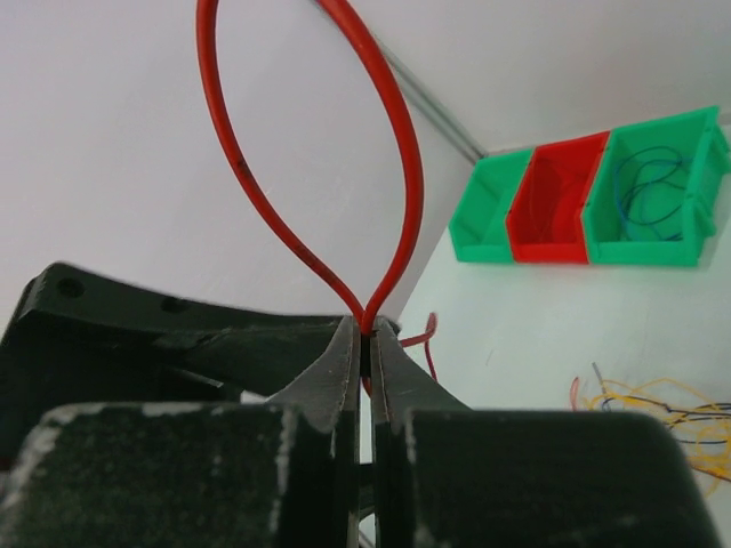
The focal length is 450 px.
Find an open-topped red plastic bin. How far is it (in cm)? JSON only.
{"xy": [544, 217], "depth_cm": 68.6}
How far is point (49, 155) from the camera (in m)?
0.58
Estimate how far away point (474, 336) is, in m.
0.69
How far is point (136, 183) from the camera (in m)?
0.64
